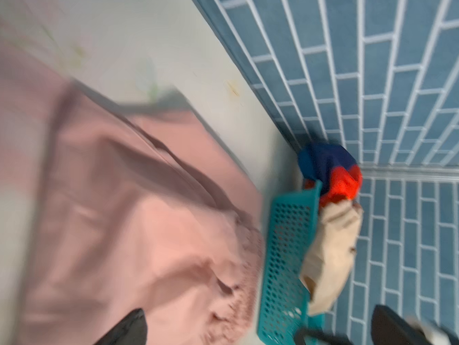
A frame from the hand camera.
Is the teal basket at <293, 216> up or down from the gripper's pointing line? You'd move down.
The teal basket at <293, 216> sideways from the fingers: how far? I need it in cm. Estimate: 7.6 centimetres to the right.
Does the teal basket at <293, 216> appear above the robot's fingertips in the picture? Yes.
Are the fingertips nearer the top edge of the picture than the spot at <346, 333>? Yes.
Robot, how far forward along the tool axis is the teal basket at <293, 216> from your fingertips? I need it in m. 0.333 metres from the fingertips.
